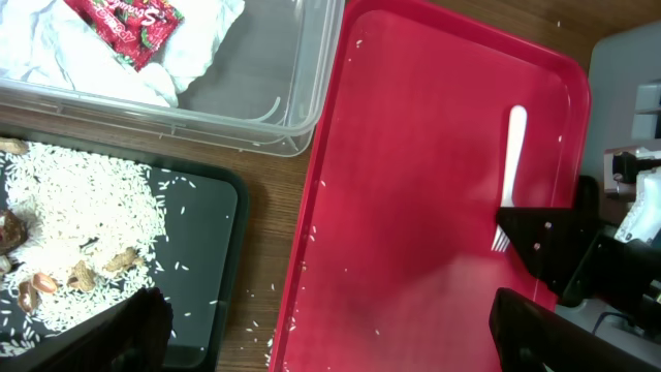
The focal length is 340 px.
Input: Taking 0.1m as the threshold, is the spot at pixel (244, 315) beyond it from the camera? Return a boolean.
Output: true
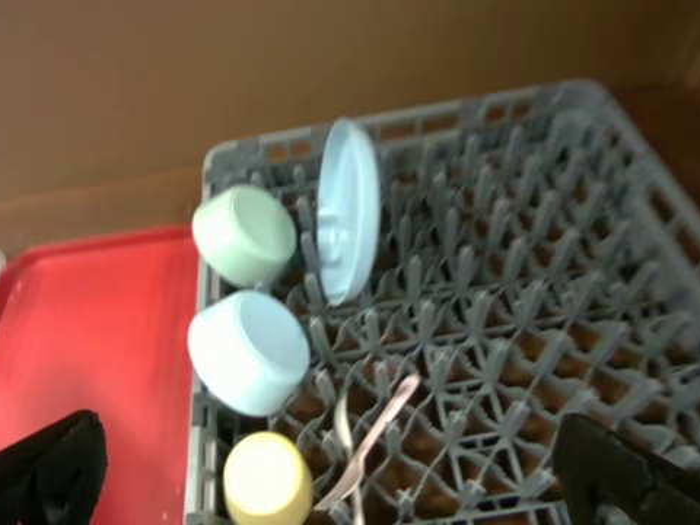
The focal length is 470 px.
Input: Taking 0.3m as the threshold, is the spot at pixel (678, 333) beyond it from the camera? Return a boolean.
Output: true
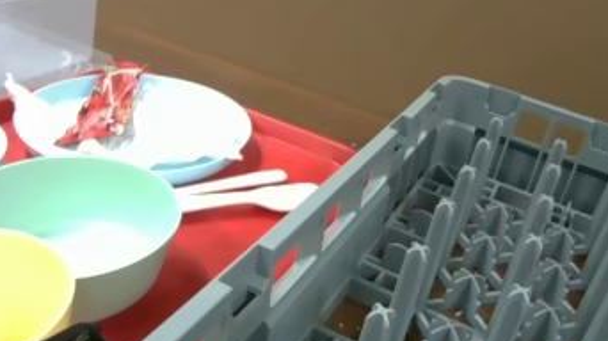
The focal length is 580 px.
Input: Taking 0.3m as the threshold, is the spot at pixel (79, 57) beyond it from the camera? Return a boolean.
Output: true
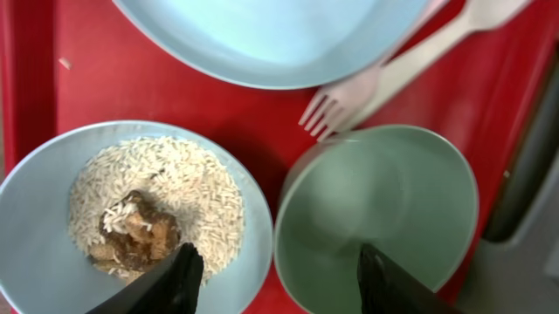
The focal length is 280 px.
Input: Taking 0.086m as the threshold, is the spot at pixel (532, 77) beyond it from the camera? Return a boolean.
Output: true
